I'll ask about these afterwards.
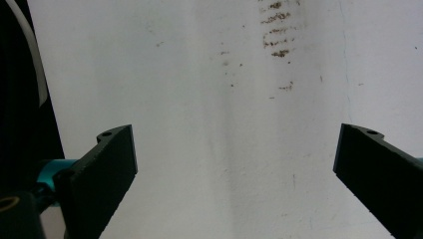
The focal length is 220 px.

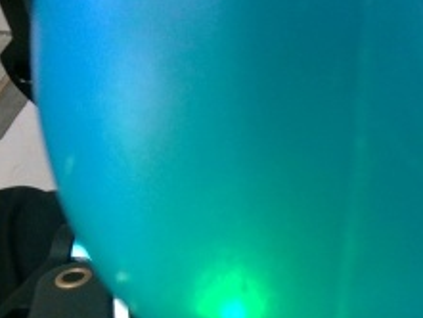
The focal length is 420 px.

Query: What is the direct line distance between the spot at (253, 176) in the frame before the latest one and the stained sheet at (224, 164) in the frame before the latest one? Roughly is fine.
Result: Looks like 3 centimeters.
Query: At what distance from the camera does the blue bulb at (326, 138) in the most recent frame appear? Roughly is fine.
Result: Roughly 5 centimeters.
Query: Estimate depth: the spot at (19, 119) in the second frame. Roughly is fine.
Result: Close to 155 centimeters.
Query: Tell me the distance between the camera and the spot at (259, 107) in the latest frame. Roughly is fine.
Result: It's roughly 5 centimeters from the lens.
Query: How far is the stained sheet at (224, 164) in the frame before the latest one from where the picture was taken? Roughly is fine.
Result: It's roughly 23 centimeters from the lens.
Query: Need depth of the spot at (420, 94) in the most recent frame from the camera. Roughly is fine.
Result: About 4 centimeters.
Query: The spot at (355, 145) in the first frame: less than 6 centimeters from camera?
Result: no
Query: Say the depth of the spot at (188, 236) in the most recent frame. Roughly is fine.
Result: The spot at (188, 236) in the most recent frame sits about 5 centimeters away.
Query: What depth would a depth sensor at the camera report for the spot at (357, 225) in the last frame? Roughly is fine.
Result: The spot at (357, 225) in the last frame sits about 5 centimeters away.
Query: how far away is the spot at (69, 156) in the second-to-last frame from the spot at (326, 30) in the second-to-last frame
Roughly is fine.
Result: 29 centimeters or so.
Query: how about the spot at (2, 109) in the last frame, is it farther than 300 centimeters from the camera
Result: no
